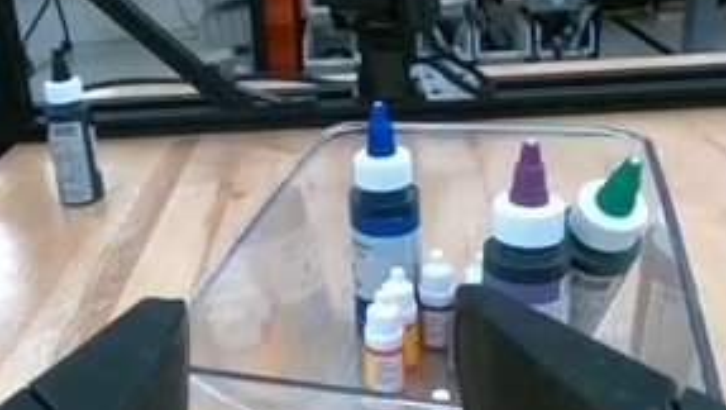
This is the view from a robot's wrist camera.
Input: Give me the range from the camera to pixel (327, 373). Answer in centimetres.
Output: Approx. 40.8 centimetres.
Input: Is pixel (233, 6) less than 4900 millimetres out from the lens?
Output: Yes.
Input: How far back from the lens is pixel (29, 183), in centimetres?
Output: Approx. 65.9 centimetres.
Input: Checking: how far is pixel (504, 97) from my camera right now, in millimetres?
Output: Approx. 780 millimetres.
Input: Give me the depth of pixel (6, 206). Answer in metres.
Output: Approx. 0.614 metres.
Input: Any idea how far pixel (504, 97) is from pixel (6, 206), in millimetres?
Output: Approx. 451 millimetres.
